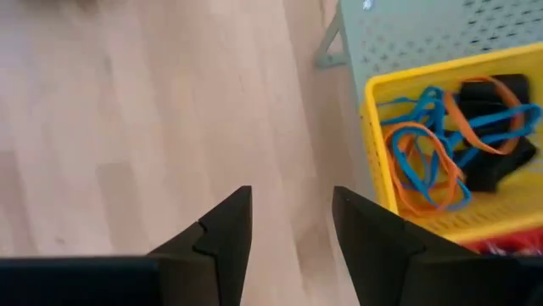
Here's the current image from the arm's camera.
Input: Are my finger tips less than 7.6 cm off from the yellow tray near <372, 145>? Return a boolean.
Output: false
